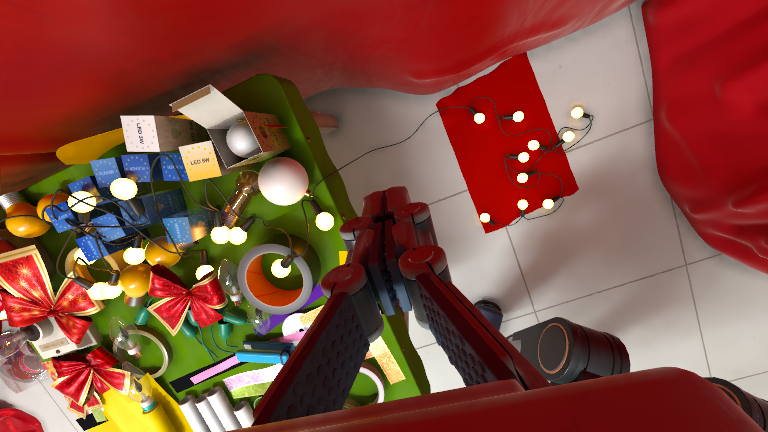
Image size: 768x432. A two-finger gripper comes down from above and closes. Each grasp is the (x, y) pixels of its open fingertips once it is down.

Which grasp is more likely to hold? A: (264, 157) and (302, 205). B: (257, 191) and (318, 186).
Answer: B

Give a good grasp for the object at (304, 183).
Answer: [[272, 207], [311, 163]]

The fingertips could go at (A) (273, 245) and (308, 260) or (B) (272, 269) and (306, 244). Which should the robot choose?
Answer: A

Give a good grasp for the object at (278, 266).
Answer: [[275, 250], [302, 261]]

